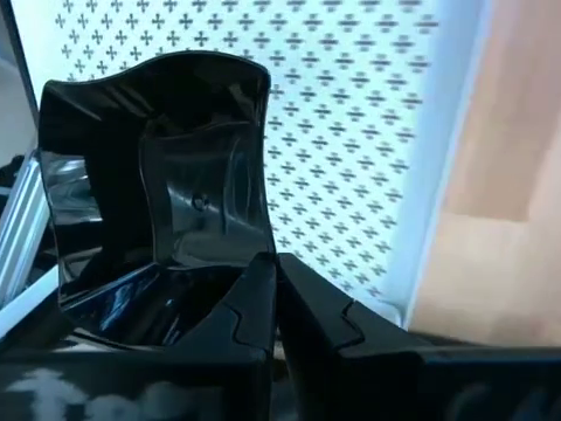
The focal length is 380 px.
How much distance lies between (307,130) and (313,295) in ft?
0.428

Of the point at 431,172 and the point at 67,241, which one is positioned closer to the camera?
the point at 67,241

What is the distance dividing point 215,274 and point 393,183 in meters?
0.107

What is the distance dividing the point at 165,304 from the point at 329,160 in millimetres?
111

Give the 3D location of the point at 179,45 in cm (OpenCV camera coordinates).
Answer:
(-5.3, -8.6, 19.3)

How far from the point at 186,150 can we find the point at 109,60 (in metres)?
0.115

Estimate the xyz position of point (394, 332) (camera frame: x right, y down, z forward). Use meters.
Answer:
(0.019, 0.021, 0.066)

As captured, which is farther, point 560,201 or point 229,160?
point 560,201

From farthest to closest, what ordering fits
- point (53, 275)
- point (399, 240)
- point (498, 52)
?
1. point (53, 275)
2. point (399, 240)
3. point (498, 52)

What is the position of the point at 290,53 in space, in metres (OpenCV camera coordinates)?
(0.004, -0.075, 0.182)

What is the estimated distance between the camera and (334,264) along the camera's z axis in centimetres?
22.8

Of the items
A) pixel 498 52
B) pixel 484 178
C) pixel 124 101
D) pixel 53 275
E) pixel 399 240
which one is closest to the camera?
pixel 124 101

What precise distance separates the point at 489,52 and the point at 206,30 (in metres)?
0.127

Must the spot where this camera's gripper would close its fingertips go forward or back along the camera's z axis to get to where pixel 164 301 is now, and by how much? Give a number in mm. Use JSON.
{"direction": "forward", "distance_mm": 26}

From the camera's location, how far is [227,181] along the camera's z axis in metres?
0.133

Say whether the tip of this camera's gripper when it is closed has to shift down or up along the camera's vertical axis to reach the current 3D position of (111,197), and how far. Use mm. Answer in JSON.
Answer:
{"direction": "up", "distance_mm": 23}

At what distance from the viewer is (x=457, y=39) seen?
0.534 ft

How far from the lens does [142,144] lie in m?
0.136

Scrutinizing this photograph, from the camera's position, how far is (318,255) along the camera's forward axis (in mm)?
228

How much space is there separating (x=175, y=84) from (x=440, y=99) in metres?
0.118

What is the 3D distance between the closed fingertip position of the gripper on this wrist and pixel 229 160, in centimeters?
4.5

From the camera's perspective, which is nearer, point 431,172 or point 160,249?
point 160,249

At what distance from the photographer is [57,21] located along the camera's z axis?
0.203m

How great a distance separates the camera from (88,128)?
5.15 inches

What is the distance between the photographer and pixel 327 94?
18.6cm

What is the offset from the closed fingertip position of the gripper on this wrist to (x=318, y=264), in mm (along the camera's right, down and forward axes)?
(21, 15, 122)

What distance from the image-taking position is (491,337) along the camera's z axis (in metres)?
0.224
